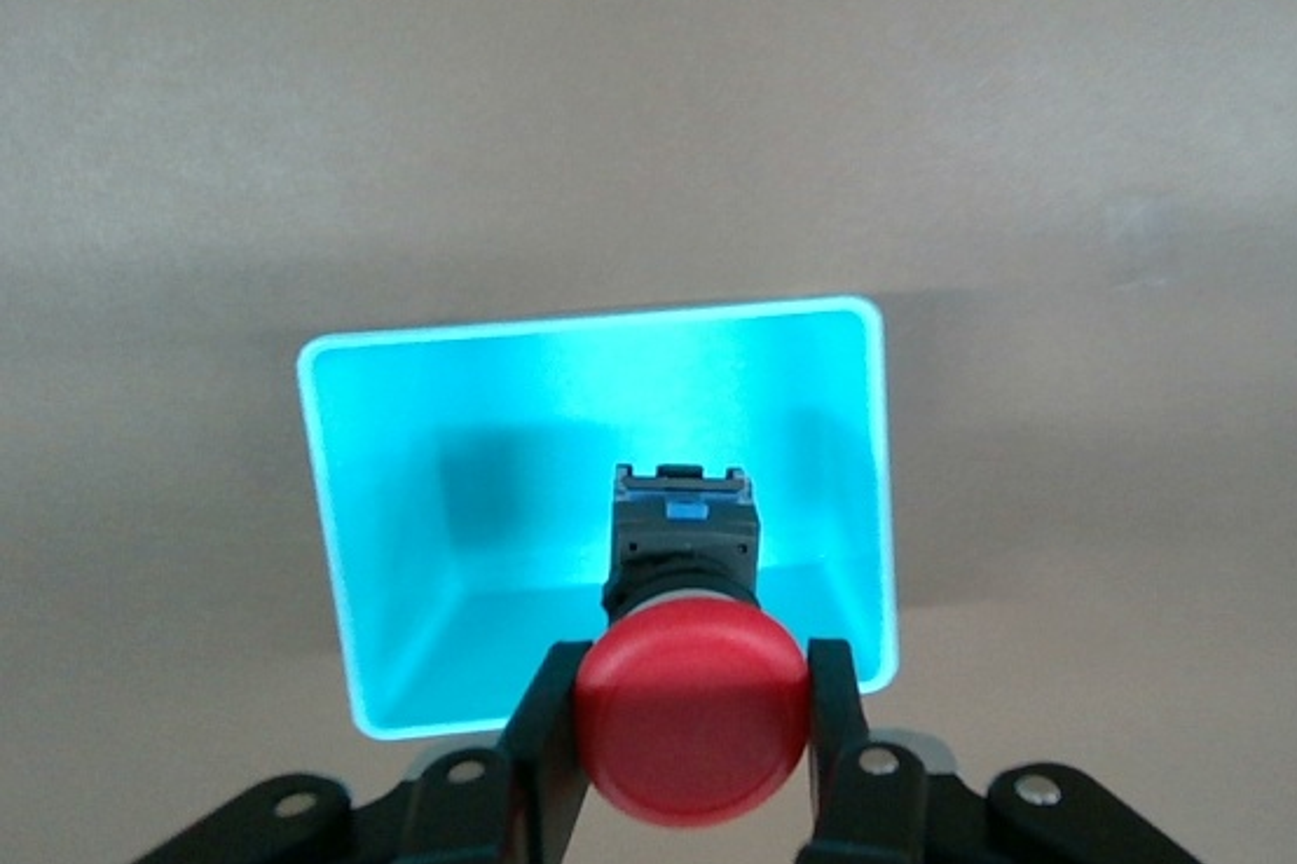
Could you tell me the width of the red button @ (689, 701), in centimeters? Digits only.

3.6

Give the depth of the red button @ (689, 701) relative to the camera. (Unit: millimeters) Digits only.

137

